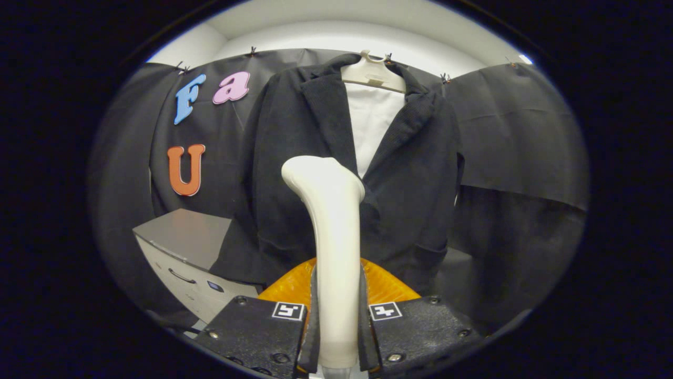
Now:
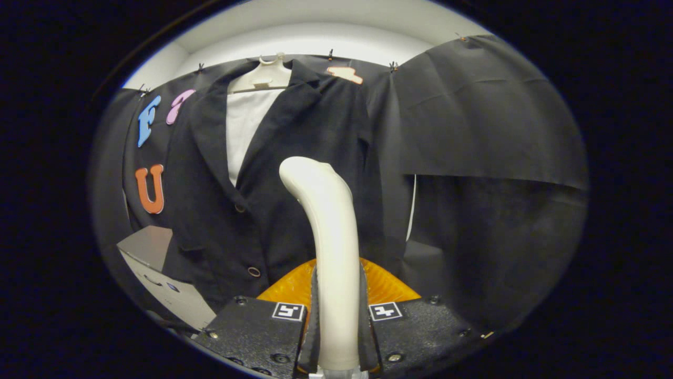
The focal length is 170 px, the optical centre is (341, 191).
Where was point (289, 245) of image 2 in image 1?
[406, 239]
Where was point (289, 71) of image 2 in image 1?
[397, 76]
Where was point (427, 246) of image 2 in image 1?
[459, 252]
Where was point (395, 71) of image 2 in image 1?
[448, 84]
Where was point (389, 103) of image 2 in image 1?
hidden
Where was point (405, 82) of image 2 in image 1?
[459, 97]
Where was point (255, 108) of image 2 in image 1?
[378, 104]
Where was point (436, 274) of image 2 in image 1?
[463, 278]
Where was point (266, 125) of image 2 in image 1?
[401, 126]
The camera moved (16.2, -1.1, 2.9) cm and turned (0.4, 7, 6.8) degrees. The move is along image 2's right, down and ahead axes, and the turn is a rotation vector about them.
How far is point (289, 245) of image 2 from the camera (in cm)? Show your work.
In image 1: (406, 239)
Lens distortion: too large to triangulate
Depth ≈ 23.3 cm
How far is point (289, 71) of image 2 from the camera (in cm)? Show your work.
In image 1: (397, 76)
Lens distortion: too large to triangulate
Depth ≈ 24.9 cm
